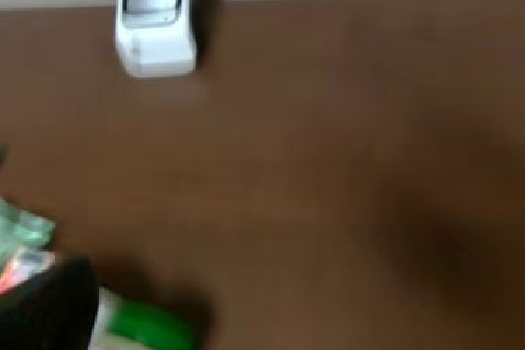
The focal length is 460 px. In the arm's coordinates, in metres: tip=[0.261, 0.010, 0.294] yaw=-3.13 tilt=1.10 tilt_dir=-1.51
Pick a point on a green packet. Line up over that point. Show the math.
Green packet: pixel (4, 230)
Going straight down, the gripper lands: below the picture
Gap right in the picture: about -0.320 m
Gap up in the picture: about 0.153 m
Picture right, in the arm's axes = (cos(yaw), sin(yaw)) = (cos(-3.13), sin(-3.13)) = (-1.000, -0.012)
Picture up, in the arm's axes = (-sin(yaw), cos(yaw)) = (0.012, -1.000)
Move = gap right * picture right + gap up * picture up = -0.320 * (-1.000, -0.012) + 0.153 * (0.012, -1.000) = (0.322, -0.149) m
New position = tip + move = (0.261, 0.010) + (0.322, -0.149) = (0.583, -0.139) m
Length of the move = sqrt(0.322^2 + (-0.149)^2) = 0.355 m
Lined up before moving (within 0.02 m)? 0.355 >= 0.02, so no
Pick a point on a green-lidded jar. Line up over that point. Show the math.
Green-lidded jar: pixel (144, 349)
Going straight down, the gripper lands: below the picture
Gap right in the picture: about -0.144 m
Gap up in the picture: about 0.042 m
Picture right, in the arm's axes = (cos(yaw), sin(yaw)) = (cos(-3.13), sin(-3.13)) = (-1.000, -0.012)
Picture up, in the arm's axes = (-sin(yaw), cos(yaw)) = (0.012, -1.000)
Move = gap right * picture right + gap up * picture up = -0.144 * (-1.000, -0.012) + 0.042 * (0.012, -1.000) = (0.145, -0.040) m
New position = tip + move = (0.261, 0.010) + (0.145, -0.040) = (0.406, -0.030) m
Length of the move = sqrt(0.145^2 + (-0.040)^2) = 0.150 m
Lined up before moving (within 0.02 m)? 0.150 >= 0.02, so no
